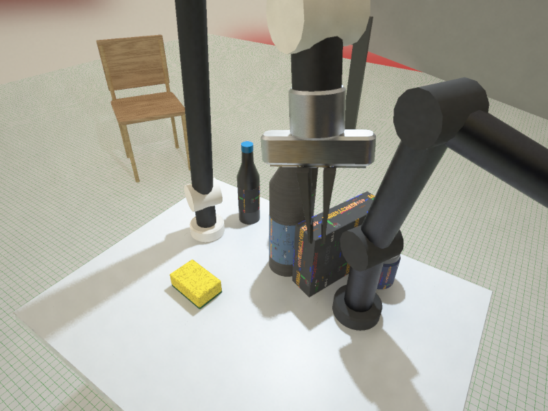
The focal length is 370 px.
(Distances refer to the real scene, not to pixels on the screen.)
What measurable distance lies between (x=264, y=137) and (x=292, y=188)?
1.053 ft

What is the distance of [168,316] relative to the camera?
2.537ft

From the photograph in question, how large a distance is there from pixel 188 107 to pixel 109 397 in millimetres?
545

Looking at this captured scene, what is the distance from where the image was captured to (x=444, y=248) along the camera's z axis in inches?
82.02

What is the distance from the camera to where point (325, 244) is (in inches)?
29.38

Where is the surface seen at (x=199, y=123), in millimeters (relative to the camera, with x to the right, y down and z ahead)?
(-151, -166, 750)

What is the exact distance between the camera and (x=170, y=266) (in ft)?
2.91

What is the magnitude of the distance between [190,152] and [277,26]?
1.623 feet

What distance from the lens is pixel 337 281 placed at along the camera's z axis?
33.74 inches

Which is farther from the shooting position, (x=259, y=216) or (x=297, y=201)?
(x=259, y=216)

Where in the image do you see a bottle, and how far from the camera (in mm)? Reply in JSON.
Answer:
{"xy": [248, 187], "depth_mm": 944}

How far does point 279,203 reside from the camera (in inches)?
29.43

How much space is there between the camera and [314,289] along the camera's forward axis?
2.666ft

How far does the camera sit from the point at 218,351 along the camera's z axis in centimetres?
70.9

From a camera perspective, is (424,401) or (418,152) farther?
(424,401)

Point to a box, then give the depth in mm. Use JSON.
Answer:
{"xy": [328, 257], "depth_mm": 778}

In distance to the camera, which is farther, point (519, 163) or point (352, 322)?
point (352, 322)

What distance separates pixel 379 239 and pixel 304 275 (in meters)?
0.23

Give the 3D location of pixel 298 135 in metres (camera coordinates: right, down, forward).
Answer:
(0.026, -0.074, 0.389)

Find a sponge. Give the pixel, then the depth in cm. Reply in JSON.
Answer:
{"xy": [196, 283], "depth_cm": 79.4}
